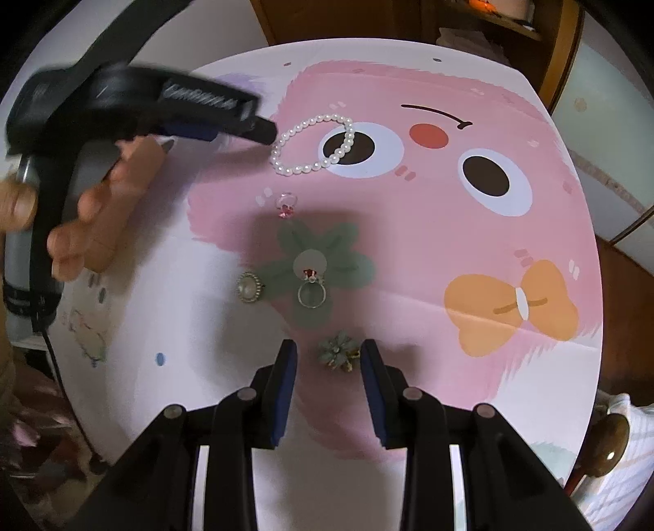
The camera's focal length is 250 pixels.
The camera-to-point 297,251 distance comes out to sixteen centimetres.
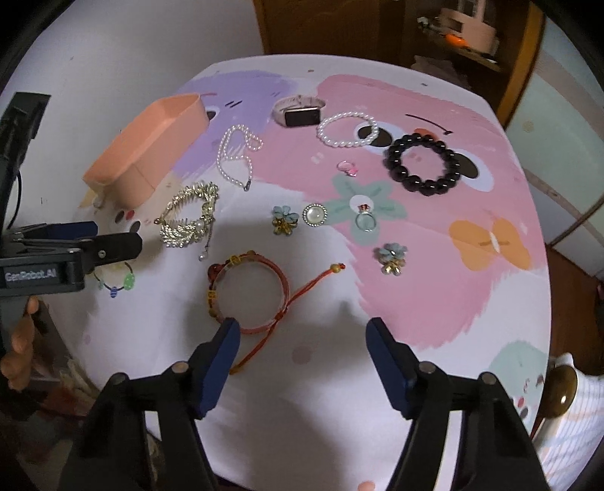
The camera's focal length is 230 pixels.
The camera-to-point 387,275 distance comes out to sixteen centimetres.
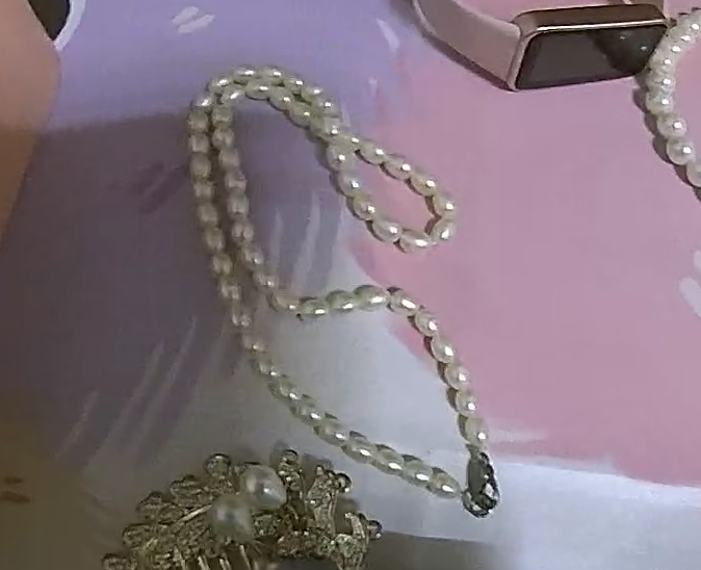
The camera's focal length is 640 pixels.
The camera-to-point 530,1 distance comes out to seventeen centimetres.
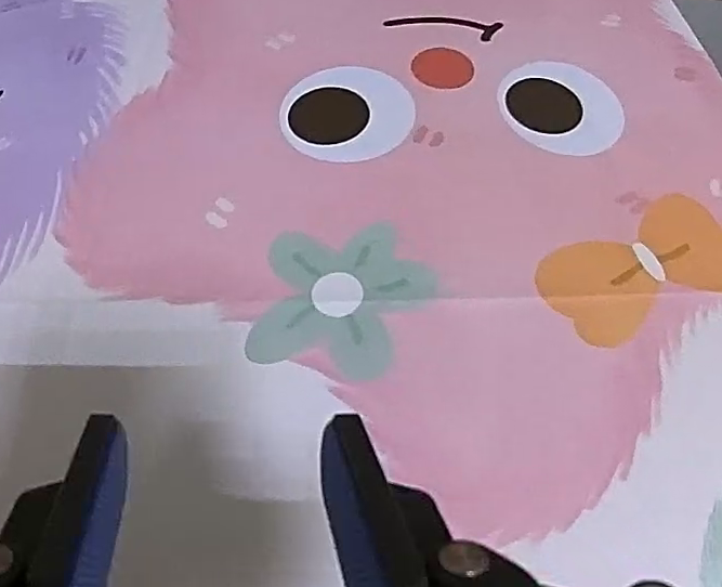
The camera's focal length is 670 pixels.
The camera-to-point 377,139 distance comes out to thirty-two centimetres.
